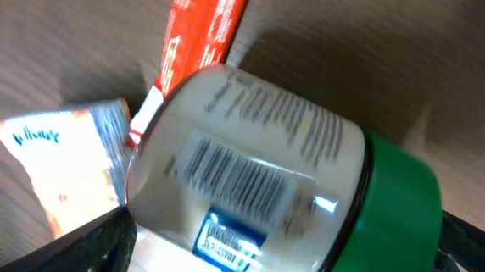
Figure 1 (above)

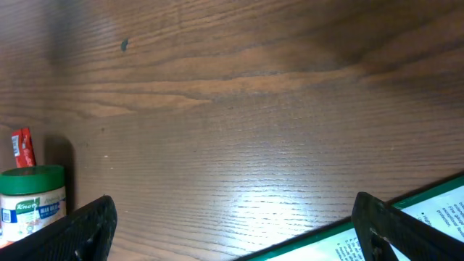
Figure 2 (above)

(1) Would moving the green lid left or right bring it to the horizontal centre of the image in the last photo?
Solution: Right.
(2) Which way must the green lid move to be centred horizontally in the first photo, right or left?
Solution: Left.
